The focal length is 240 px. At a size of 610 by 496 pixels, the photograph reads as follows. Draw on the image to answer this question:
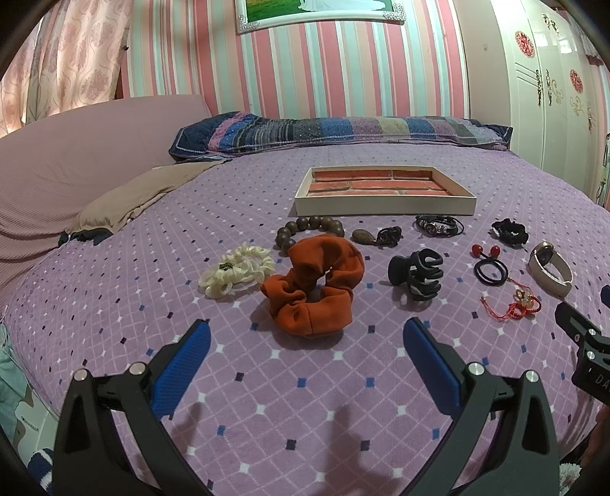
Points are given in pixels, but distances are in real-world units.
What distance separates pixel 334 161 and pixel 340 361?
0.725 metres

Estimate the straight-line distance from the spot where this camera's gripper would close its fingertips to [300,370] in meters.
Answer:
0.073

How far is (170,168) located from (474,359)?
4.000ft

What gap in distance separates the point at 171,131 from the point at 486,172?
169.9 centimetres

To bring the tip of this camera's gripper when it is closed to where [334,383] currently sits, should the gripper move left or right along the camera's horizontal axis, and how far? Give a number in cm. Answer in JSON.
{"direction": "right", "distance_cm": 2.2}

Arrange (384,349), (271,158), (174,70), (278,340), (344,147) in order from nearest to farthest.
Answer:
(384,349) < (278,340) < (271,158) < (344,147) < (174,70)

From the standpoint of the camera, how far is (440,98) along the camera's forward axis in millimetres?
1409

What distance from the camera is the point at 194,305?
0.233 m

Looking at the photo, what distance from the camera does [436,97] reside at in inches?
55.50

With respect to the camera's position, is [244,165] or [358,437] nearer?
[358,437]

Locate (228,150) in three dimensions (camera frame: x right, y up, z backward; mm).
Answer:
(-446, 577, -1229)

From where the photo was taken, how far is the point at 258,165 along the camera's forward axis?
84.8cm

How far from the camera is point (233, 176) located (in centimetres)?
76.6

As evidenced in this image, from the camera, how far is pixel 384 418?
0.129 metres

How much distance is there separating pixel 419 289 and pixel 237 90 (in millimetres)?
2056

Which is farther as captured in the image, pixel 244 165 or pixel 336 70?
pixel 336 70

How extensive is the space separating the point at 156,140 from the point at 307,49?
1.320 m

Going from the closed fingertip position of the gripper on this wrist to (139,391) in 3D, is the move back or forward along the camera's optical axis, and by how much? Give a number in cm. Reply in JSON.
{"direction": "back", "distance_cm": 8.0}

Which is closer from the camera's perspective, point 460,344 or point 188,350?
point 188,350

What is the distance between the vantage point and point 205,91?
1576 millimetres

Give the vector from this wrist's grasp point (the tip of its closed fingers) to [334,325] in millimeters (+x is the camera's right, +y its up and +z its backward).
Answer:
(23, -23, -45)

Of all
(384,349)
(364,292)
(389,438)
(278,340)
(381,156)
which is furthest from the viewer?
(381,156)

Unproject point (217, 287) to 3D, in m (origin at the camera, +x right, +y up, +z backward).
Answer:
(-0.094, -0.039, -0.239)

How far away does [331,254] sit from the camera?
198mm

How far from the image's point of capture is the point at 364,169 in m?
0.566

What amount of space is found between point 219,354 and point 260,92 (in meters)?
1.984

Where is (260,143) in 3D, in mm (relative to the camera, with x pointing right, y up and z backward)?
(-252, 594, -1199)
